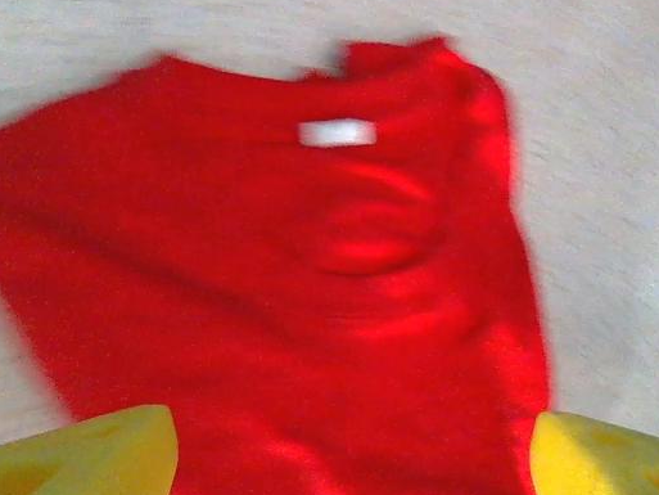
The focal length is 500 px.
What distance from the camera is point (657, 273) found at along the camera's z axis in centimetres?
37.7

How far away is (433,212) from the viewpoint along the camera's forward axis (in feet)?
0.823

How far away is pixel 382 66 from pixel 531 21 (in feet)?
0.458

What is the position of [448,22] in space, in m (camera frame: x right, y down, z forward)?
(0.070, -0.132, 0.291)

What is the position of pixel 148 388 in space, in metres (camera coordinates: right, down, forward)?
(-0.067, 0.052, 0.185)

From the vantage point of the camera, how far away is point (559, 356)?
0.322 meters

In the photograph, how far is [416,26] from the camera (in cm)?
28.0

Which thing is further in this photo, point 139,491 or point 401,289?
point 401,289

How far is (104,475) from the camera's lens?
70 mm

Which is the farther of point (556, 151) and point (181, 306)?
point (556, 151)

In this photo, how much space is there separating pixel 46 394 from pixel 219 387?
0.064 metres

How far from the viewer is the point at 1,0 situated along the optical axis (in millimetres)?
191

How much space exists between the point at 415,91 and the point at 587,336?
210 millimetres

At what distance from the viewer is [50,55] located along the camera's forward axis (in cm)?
19.7

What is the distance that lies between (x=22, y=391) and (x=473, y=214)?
0.220 m

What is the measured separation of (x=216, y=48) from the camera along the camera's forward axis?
0.746 ft

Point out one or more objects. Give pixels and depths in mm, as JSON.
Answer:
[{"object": "neck label", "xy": [337, 133], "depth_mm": 234}]
